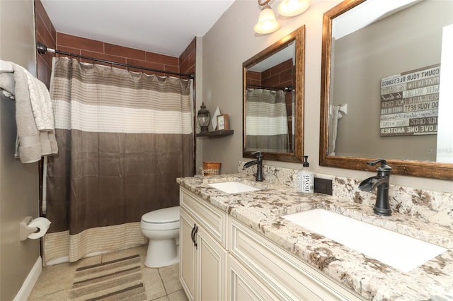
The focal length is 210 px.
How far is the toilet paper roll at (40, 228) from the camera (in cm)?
151.3
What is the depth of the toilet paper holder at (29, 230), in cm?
143.7
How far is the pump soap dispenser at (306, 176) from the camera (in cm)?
105.7
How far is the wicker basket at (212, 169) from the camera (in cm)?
200.4
